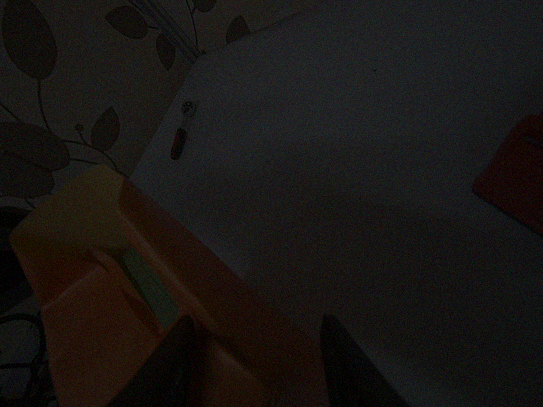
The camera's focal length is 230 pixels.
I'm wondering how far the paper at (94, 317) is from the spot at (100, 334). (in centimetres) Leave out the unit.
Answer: 1.1
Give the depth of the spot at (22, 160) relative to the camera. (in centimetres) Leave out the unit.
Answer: 46.5
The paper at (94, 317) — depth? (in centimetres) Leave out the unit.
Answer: 12.3
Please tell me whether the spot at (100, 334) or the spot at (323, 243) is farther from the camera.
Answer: spot at (323, 243)
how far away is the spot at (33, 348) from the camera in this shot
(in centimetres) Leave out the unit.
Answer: 46.8
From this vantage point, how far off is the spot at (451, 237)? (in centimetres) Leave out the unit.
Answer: 17.1
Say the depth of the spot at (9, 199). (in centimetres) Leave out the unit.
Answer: 46.2
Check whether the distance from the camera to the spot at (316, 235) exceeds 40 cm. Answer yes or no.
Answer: no
